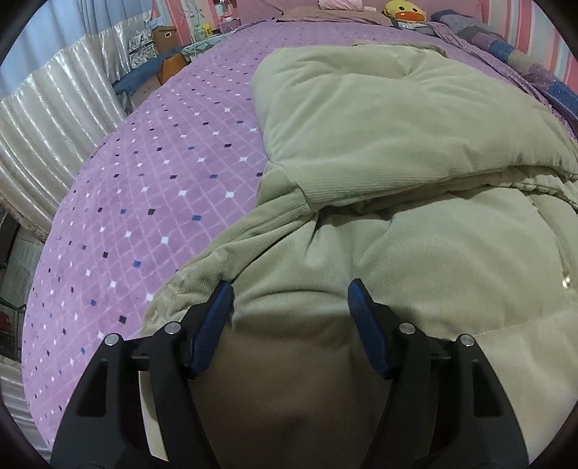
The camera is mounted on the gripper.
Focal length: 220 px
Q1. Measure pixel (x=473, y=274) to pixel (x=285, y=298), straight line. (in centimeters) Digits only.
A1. 9.0

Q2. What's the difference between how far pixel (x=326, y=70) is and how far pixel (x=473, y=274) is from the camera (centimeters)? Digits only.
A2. 6.4

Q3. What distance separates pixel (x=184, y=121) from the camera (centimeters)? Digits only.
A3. 26.7

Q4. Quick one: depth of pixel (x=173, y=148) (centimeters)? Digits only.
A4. 23.0

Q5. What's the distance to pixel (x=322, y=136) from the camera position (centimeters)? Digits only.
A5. 11.1

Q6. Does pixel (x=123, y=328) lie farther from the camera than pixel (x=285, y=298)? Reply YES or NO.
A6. YES

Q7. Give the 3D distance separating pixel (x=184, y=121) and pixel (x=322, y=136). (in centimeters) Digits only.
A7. 25.3

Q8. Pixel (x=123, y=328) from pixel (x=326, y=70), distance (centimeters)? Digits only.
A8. 25.9

